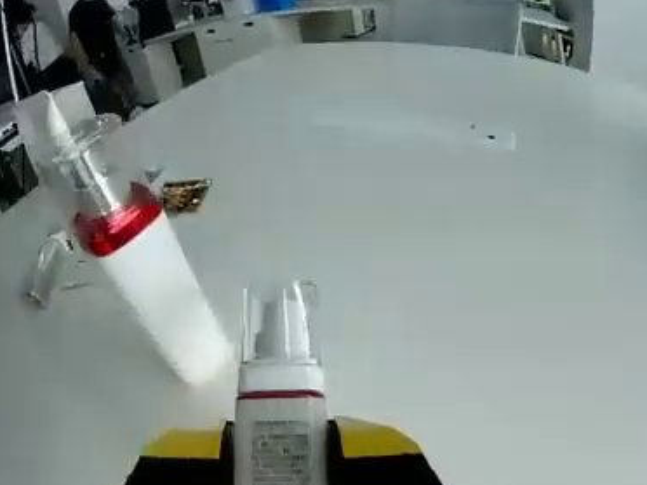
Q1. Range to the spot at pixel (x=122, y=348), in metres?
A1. 0.237 metres.

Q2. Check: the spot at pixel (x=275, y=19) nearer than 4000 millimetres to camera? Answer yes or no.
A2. Yes.

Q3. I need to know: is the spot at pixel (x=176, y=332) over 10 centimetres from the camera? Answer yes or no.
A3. Yes.

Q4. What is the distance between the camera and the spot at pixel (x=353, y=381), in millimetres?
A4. 204 millimetres.

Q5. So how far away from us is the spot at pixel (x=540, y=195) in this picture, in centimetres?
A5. 31.7 centimetres.

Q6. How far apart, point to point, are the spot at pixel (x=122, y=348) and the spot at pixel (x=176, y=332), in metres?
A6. 0.103 metres.

